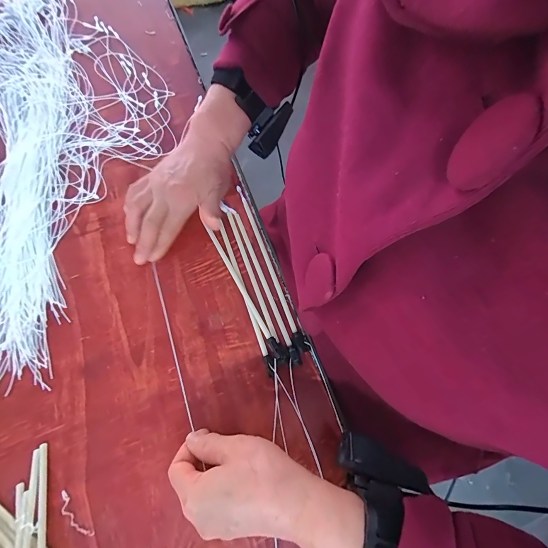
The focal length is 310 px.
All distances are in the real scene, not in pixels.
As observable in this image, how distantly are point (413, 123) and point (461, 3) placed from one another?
4.6cm

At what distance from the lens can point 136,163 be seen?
1.382 feet

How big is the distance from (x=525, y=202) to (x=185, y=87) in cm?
49.5

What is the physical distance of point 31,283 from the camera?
1.126ft

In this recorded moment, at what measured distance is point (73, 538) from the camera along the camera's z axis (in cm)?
27.1

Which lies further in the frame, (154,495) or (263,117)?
(263,117)

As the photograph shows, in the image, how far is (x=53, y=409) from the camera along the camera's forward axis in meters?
0.308

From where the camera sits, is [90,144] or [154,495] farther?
[90,144]

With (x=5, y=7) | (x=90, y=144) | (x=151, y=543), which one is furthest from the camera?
(x=5, y=7)

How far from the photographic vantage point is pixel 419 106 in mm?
154

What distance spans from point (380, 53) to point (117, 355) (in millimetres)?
346

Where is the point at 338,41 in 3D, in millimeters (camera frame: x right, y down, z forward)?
(42, -151, 200)

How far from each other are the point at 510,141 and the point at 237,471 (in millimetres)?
254

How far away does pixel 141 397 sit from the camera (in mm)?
318

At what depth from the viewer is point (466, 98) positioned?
14.1 cm

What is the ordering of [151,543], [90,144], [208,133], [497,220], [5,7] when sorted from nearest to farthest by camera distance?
1. [497,220]
2. [151,543]
3. [208,133]
4. [90,144]
5. [5,7]

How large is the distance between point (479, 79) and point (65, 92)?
0.522 m

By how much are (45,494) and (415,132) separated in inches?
16.03

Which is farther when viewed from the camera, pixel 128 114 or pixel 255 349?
pixel 128 114

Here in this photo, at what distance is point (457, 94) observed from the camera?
143mm

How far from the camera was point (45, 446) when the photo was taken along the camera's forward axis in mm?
296

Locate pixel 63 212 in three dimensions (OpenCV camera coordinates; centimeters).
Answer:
(-26.1, -7.6, 38.2)

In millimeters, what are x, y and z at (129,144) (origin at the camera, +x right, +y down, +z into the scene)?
(-200, -179, 427)
